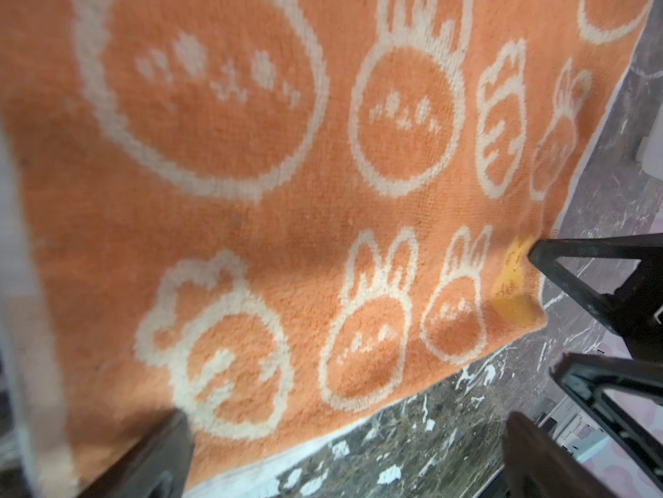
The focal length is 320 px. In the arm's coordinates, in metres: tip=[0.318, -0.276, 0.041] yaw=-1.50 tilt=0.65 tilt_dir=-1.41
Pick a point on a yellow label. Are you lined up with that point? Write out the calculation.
Yellow label: pixel (512, 287)
Spot straight below the gripper: (298, 380)
Offset right in the image ~ 0.152 m
Offset up in the image ~ -0.019 m (measured parallel to the ground, though from here the point appears above the landing spot)
Image right, in the arm's axes = (cos(yaw), sin(yaw)) = (cos(-1.50), sin(-1.50)) = (0.071, -0.997)
Image up, in the arm's axes = (-sin(yaw), cos(yaw)) = (0.997, 0.071)
Move = offset right * image right + offset up * image up = 0.152 * (0.071, -0.997) + (-0.019) * (0.997, 0.071) = (-0.008, -0.153) m
Goal = tip + move = (0.318, -0.276) + (-0.008, -0.153) = (0.310, -0.429) m
Distance to move = sqrt((-0.008)**2 + (-0.153)**2) = 0.153 m
Lined up (within 0.02 m)? 0.153 >= 0.02, so no
